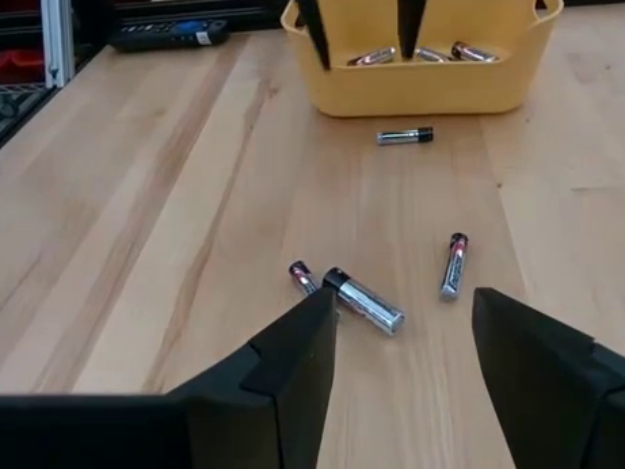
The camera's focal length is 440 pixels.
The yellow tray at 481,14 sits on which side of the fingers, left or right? Looks like right.
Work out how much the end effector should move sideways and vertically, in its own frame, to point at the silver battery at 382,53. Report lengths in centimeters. Go 0.4 cm right and 6.5 cm up.
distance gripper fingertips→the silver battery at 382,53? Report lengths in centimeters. It's 35.9 cm.
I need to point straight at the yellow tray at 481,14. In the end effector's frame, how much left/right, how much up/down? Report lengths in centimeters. Move 9.6 cm right and 9.9 cm up.
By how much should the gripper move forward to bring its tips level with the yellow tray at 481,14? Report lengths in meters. 0.354 m forward.
